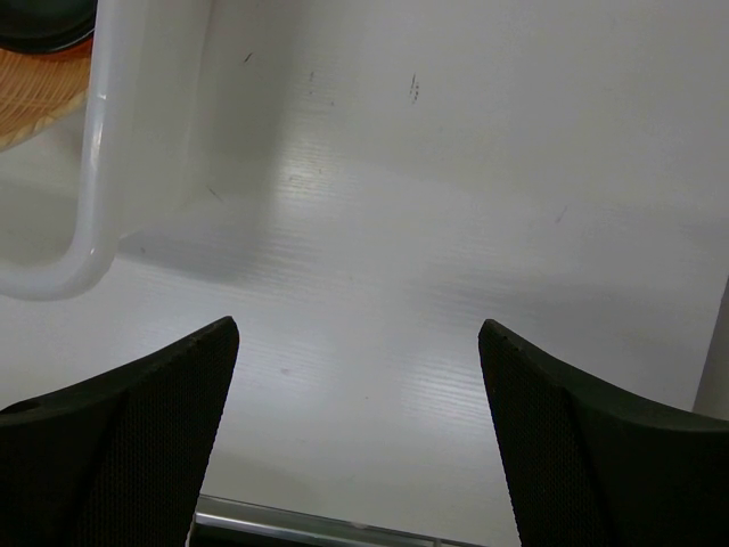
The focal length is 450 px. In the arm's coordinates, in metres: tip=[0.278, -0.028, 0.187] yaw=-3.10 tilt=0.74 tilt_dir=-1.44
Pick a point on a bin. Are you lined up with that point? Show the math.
Bin: pixel (91, 171)
Going straight down, the gripper lands at: (388, 264)
Error right in the picture ~ -0.124 m
Error up in the picture ~ 0.056 m
Picture right, in the arm's axes = (cos(yaw), sin(yaw)) = (cos(-3.10), sin(-3.10)) = (-0.999, -0.042)
Picture up, in the arm's axes = (-sin(yaw), cos(yaw)) = (0.042, -0.999)
Move = error right * picture right + error up * picture up = -0.124 * (-0.999, -0.042) + 0.056 * (0.042, -0.999) = (0.126, -0.051) m
Target = tip + move = (0.278, -0.028) + (0.126, -0.051) = (0.404, -0.079) m
Distance to move = sqrt(0.126**2 + (-0.051)**2) = 0.136 m
Lined up (within 0.02 m)? 0.136 >= 0.02, so no
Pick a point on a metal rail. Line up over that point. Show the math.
Metal rail: pixel (296, 528)
Going straight down, the gripper lands at: (388, 264)
Error right in the picture ~ -0.073 m
Error up in the picture ~ -0.217 m
Picture right, in the arm's axes = (cos(yaw), sin(yaw)) = (cos(-3.10), sin(-3.10)) = (-0.999, -0.042)
Picture up, in the arm's axes = (-sin(yaw), cos(yaw)) = (0.042, -0.999)
Move = error right * picture right + error up * picture up = -0.073 * (-0.999, -0.042) + (-0.217) * (0.042, -0.999) = (0.064, 0.220) m
Target = tip + move = (0.278, -0.028) + (0.064, 0.220) = (0.342, 0.192) m
Distance to move = sqrt(0.064**2 + 0.220**2) = 0.229 m
Lined up before moving (within 0.02 m)? 0.229 >= 0.02, so no
